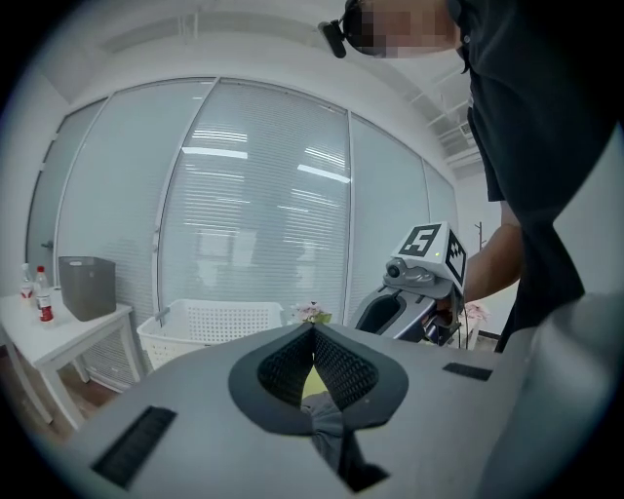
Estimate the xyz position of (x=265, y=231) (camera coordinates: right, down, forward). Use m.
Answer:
(-0.242, -0.099, 0.743)

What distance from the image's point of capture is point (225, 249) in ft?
2.212

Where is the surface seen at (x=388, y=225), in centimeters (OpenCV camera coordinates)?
(57.7, -18.8, 103.4)

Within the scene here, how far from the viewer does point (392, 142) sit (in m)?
1.112

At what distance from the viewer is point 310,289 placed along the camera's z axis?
825mm

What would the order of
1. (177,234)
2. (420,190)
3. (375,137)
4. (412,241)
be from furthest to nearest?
1. (420,190)
2. (375,137)
3. (177,234)
4. (412,241)

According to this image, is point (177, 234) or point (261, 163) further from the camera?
point (261, 163)

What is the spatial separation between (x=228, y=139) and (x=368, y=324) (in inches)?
40.88

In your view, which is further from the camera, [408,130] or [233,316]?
[408,130]

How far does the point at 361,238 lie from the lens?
937 millimetres

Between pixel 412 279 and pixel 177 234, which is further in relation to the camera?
pixel 177 234

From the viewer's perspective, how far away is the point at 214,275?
0.652 meters

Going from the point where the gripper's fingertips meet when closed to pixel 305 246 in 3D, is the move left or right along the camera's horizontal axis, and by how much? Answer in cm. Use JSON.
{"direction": "left", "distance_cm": 4.5}

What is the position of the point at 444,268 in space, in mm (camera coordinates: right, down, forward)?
(137, 19, 123)

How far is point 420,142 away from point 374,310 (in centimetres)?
219.3

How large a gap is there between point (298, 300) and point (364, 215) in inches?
27.01

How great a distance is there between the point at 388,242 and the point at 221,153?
1.231 metres

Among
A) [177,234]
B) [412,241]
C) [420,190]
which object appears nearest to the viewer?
[412,241]

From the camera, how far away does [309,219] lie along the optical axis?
825mm

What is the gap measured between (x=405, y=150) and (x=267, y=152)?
1.351 m

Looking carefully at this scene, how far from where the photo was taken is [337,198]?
88.9 cm

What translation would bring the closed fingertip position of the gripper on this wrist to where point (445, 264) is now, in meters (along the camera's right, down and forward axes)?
(0.129, -0.039, 0.011)

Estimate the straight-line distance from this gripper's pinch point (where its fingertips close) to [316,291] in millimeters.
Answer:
751

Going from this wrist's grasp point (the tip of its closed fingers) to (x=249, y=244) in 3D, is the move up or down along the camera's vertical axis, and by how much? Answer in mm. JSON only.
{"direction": "up", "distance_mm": 85}

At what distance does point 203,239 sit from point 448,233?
86.1 cm

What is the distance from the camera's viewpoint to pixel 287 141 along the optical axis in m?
0.777

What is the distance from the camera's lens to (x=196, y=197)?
0.616 m
